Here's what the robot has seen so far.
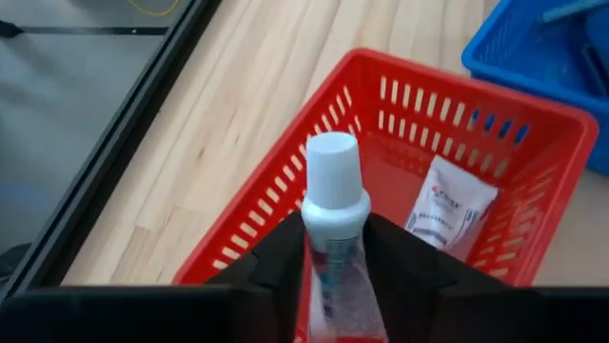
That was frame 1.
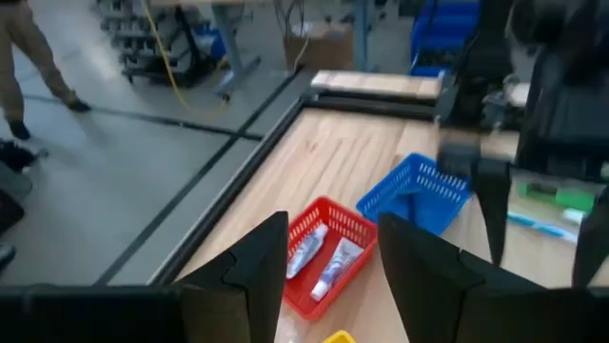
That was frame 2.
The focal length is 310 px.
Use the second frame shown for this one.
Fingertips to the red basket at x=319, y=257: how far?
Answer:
That's about 0.351 m.
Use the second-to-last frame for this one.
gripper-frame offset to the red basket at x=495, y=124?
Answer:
Travel 0.075 m to the right, 0.029 m up and 0.042 m forward.
